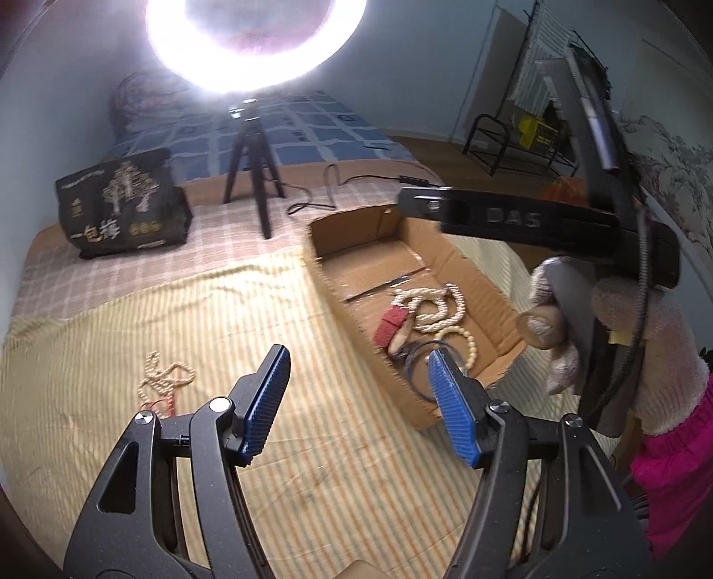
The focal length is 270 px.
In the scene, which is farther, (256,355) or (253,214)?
(253,214)

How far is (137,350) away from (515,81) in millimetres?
2212

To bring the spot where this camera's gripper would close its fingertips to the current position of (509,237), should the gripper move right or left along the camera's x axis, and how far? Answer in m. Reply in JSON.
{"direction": "right", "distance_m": 0.064}

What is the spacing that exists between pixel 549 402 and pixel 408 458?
0.714ft

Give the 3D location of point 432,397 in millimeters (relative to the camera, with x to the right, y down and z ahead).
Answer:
(80, 122, 265)

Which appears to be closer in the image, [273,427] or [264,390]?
[264,390]

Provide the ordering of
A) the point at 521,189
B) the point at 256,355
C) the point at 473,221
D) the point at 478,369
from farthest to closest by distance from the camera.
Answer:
1. the point at 521,189
2. the point at 478,369
3. the point at 256,355
4. the point at 473,221

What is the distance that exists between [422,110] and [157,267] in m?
2.02

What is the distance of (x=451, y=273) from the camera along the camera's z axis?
0.36 meters

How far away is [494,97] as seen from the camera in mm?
1710

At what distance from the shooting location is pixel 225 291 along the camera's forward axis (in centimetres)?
31.2

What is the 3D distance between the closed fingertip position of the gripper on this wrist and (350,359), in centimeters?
16.4

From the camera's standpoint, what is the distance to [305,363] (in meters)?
0.28

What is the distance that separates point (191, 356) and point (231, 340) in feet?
0.17

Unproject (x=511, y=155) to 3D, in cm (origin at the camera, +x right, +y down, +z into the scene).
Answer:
(145.4, -118.7, 209.4)

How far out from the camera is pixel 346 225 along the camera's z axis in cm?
36.2

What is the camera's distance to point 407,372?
0.913 feet

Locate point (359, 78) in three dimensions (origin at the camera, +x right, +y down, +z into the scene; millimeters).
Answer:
(17, -1275, 1387)

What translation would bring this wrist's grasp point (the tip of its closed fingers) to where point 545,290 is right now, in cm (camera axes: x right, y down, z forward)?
(11.7, -2.9, 1.1)

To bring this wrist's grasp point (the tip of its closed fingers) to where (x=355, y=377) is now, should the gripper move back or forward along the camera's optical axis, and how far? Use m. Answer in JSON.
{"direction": "forward", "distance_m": 0.144}

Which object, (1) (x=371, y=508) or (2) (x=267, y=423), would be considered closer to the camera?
(2) (x=267, y=423)

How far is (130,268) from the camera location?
30.2 cm

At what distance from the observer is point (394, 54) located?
129.6 cm

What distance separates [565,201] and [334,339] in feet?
5.46

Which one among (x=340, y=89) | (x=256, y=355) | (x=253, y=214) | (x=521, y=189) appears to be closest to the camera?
(x=256, y=355)

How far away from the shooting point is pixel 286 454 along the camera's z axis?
0.692 ft

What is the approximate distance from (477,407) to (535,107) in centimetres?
231.4
